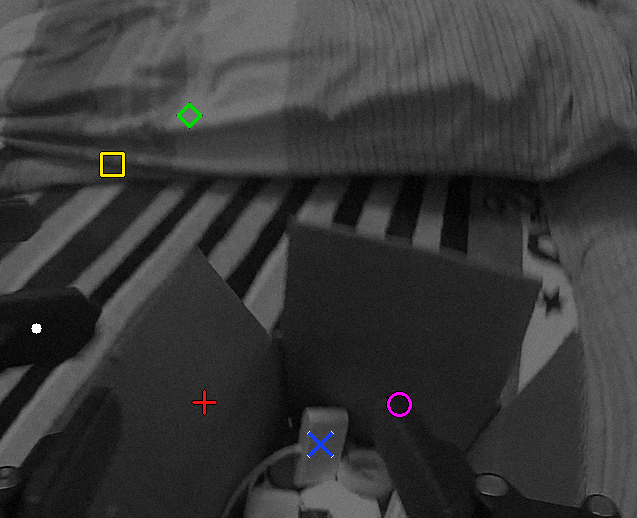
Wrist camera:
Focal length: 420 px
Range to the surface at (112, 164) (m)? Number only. 0.575
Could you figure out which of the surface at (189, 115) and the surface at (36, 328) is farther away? surface at (189, 115)
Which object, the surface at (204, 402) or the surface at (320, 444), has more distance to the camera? surface at (320, 444)
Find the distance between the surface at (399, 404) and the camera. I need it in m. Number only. 0.104
